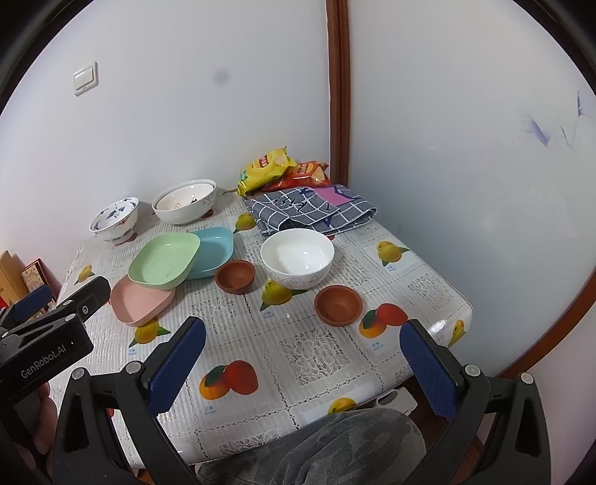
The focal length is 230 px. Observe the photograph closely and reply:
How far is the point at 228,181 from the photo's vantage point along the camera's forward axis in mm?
701

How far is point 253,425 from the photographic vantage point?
216 millimetres

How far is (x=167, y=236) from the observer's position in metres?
0.42

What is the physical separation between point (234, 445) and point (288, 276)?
0.813ft

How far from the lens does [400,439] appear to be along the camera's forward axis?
0.15 metres

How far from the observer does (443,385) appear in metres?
0.06

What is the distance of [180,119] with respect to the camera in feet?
1.70

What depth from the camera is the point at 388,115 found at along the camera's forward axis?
1.727 ft

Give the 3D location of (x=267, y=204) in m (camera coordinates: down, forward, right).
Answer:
(-0.118, 0.529, -0.084)

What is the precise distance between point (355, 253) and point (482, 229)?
296 mm

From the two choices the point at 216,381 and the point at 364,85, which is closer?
the point at 216,381

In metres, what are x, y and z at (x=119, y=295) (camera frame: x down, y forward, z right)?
(0.083, 0.347, -0.369)

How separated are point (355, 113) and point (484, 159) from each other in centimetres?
46.2

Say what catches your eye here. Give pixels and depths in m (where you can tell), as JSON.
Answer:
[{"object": "blue-patterned bowl", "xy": [114, 219]}, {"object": "blue plate", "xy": [214, 251], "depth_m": 0.461}, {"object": "large white bowl", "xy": [184, 202]}, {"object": "pink plate", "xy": [140, 299], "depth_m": 0.356}, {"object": "green plate", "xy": [164, 259], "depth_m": 0.397}, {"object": "checked cloth", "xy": [310, 210], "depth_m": 0.535}]

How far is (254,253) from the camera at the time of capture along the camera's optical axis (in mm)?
463

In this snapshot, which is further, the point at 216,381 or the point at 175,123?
the point at 175,123

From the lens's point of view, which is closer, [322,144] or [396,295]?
[396,295]

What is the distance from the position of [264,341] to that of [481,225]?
0.48 meters
